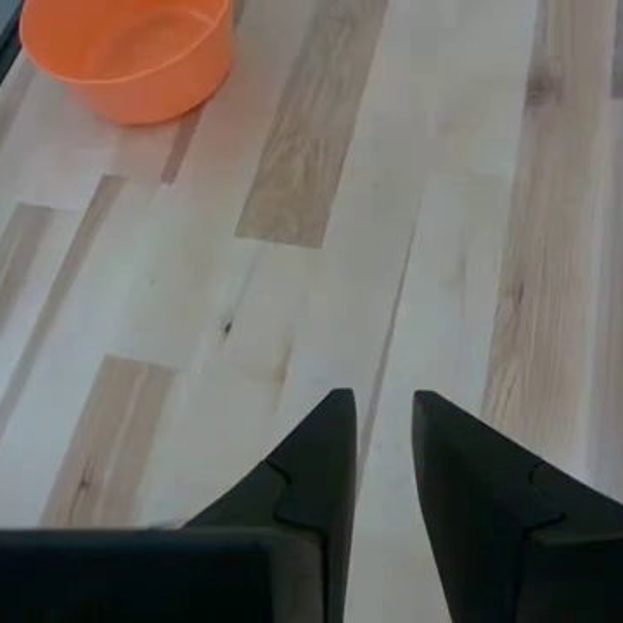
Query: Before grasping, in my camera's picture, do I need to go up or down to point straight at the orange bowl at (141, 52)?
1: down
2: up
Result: 2
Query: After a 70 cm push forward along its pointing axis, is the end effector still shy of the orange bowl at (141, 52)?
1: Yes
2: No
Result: 2
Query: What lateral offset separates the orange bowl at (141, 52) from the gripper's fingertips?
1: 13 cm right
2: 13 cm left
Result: 2
